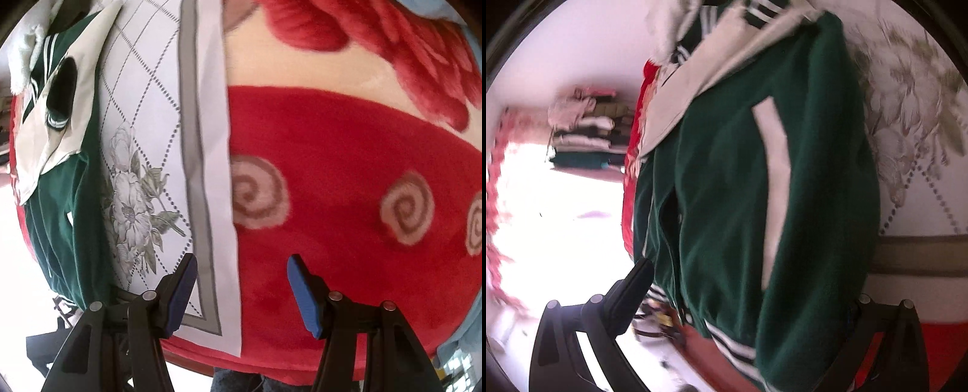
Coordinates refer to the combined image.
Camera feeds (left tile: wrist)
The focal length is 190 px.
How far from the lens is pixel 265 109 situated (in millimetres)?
115

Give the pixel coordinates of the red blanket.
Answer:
(352, 189)

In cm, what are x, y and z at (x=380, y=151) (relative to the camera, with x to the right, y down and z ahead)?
(8.4, -2.7, 9.2)

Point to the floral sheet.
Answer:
(149, 126)

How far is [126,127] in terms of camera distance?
0.17m

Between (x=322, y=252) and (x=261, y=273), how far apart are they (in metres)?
0.05

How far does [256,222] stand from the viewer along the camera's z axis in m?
0.14

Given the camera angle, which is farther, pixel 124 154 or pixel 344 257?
pixel 124 154

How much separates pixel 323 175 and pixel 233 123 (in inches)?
2.72

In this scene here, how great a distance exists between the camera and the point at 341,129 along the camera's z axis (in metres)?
0.10

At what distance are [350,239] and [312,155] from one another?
0.202 ft

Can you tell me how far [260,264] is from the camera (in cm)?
14.4

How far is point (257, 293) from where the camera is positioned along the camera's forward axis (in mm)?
151

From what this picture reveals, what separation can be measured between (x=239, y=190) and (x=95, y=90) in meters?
0.24

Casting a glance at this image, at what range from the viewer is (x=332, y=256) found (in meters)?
0.12

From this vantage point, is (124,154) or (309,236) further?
(124,154)

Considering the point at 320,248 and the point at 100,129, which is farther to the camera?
the point at 100,129

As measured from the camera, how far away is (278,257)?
137mm

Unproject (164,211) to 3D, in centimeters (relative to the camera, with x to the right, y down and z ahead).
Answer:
(-7.2, 1.5, 17.0)
